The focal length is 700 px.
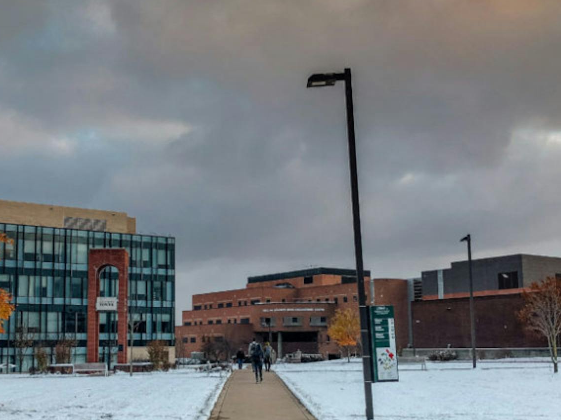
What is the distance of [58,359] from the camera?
4739cm

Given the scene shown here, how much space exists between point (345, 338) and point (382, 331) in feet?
140

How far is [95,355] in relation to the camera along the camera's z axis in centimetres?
4758

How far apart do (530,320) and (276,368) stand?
67.8 feet

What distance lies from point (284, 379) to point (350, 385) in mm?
5051

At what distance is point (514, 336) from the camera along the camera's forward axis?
6922 cm

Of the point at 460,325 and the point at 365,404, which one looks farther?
the point at 460,325

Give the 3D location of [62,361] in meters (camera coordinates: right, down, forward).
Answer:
(-15.39, 10.72, 47.46)

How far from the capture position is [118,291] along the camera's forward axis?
50.8m

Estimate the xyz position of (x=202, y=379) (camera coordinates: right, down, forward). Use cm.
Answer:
(-406, 879, 3536)

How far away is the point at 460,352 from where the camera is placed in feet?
191

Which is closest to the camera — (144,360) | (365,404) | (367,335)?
(367,335)

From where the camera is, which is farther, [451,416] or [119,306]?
[119,306]

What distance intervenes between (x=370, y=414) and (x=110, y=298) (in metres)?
36.8

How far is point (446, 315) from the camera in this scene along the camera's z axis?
7741 centimetres

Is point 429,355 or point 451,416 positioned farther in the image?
point 429,355

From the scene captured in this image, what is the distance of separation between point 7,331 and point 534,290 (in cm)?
5566

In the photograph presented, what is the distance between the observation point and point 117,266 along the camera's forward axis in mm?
47931

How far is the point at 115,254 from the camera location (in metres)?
48.5

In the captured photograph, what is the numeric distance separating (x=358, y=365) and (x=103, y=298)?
1860 centimetres

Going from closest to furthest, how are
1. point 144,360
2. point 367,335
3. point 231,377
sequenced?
point 367,335 → point 231,377 → point 144,360

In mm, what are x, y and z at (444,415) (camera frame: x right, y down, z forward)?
(4124, 5219, 17591)

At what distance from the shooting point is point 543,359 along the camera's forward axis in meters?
52.3
